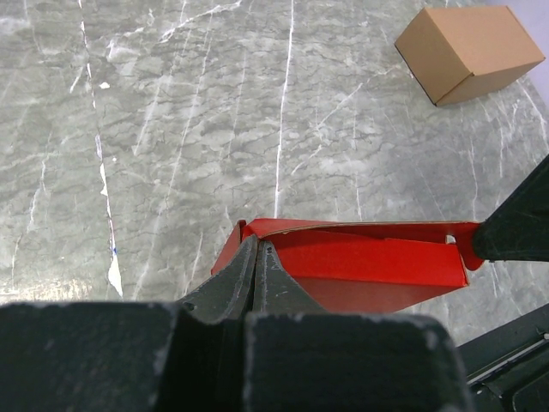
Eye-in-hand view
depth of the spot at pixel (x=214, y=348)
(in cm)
Around 4.8 cm
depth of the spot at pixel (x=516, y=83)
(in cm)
Around 48.5 cm
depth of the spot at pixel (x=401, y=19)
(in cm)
Around 43.2 cm
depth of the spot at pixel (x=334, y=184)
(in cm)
Around 28.8 cm
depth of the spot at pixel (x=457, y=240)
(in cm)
Around 18.5 cm
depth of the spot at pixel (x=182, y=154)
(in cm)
Around 24.7 cm
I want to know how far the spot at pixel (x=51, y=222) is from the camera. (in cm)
Around 19.9 cm
